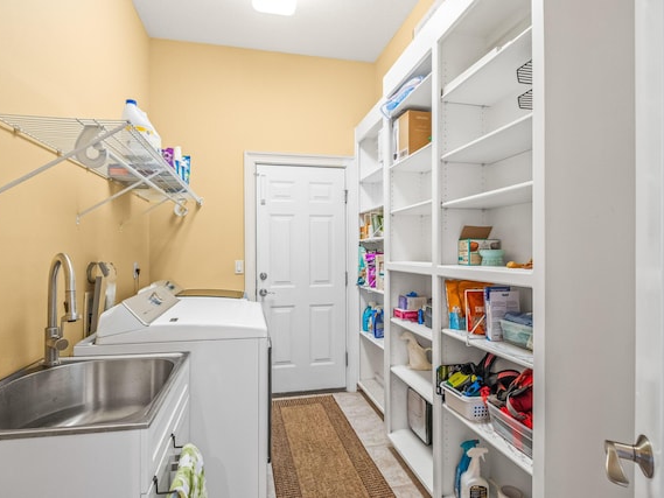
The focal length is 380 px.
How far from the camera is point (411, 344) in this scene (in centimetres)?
241

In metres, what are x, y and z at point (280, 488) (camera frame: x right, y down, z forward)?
(-0.28, 1.29, 2.02)

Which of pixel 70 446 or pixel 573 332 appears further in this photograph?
pixel 573 332

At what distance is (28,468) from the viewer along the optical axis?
0.87 m

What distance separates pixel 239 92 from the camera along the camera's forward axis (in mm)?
3216

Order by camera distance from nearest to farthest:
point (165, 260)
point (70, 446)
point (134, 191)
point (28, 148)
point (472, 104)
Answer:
point (70, 446) < point (28, 148) < point (472, 104) < point (134, 191) < point (165, 260)

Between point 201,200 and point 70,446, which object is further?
point 201,200

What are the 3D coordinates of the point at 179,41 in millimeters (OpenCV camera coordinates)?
(-1279, -1733, 3091)

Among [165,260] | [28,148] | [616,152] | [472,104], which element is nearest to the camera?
[616,152]

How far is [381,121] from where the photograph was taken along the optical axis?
286 centimetres

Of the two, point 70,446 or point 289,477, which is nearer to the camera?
point 70,446

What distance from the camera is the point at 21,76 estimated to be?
128cm

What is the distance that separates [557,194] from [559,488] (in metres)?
0.92

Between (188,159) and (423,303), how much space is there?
185cm

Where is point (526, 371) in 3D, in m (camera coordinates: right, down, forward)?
(0.76, 0.48, 1.51)

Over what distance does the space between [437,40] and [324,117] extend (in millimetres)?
1674

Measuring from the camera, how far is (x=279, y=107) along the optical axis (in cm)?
330

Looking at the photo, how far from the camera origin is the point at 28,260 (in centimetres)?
135

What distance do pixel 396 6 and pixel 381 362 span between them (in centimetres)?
283

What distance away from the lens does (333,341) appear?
342 cm

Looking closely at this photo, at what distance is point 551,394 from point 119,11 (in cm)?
302

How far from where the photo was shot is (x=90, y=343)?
65.2 inches

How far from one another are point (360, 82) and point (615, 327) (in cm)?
307
